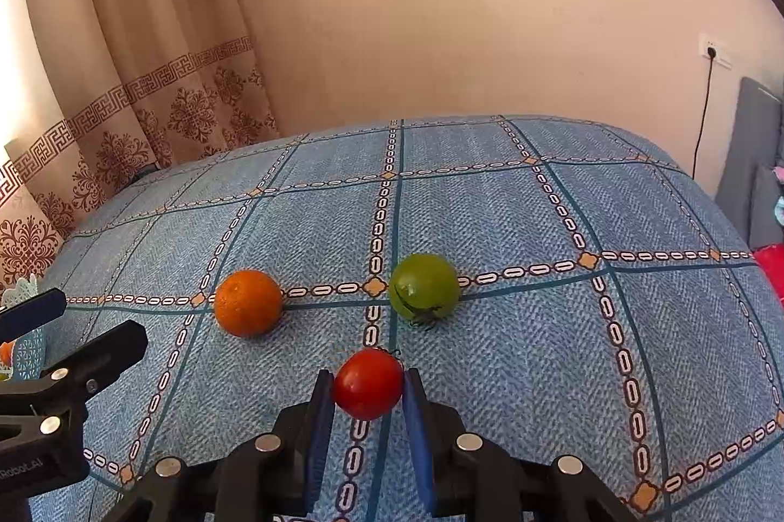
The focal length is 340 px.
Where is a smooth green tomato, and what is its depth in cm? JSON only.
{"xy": [424, 287], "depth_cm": 15.1}
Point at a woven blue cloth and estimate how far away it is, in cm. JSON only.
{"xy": [534, 350], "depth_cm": 14.0}
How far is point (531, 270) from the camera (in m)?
0.17
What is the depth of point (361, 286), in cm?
19.1
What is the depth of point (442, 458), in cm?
7.2
